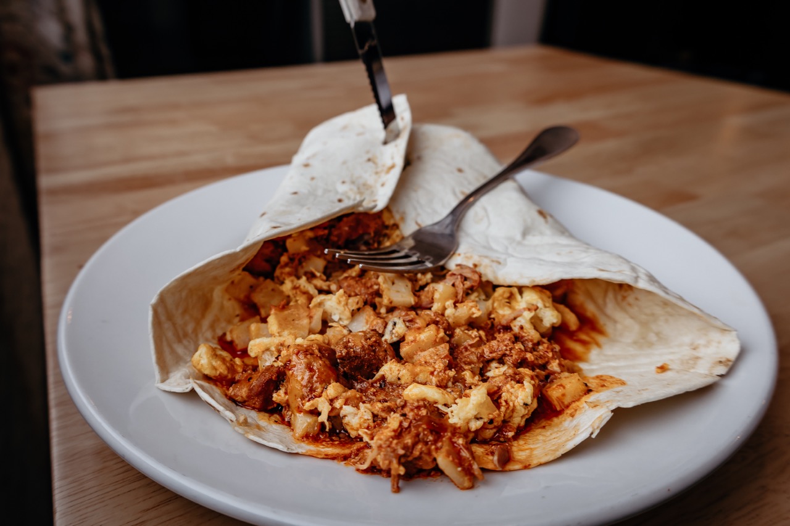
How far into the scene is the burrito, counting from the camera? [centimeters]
32.4 centimeters

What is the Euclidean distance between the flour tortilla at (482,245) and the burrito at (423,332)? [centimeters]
6.3 centimeters

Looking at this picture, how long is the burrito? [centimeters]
22.7 centimeters

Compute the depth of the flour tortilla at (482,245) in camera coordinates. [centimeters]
36.9 centimeters

